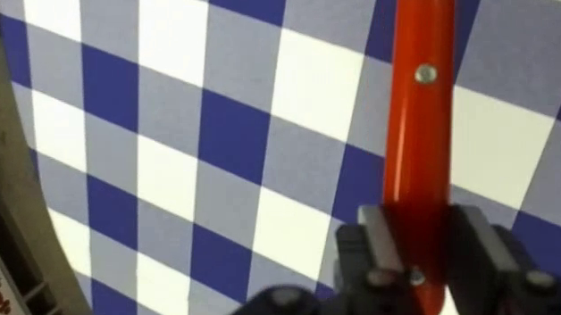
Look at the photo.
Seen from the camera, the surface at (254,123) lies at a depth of 33.3 cm.
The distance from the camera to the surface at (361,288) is 12.4 cm.
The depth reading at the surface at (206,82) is 33.8 cm.
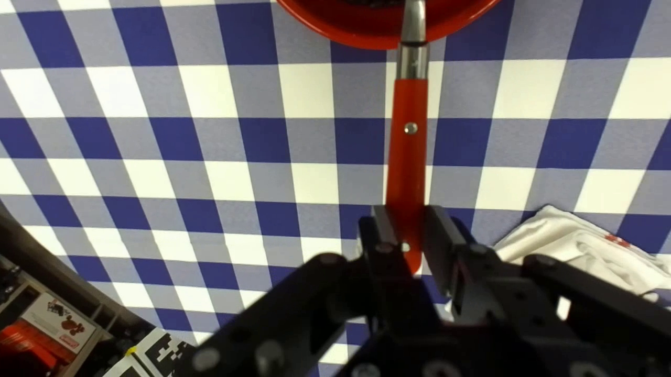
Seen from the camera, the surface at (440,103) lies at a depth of 29.5 cm.
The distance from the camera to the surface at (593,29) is 25.3 cm.
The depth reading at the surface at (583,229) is 32.9 cm.
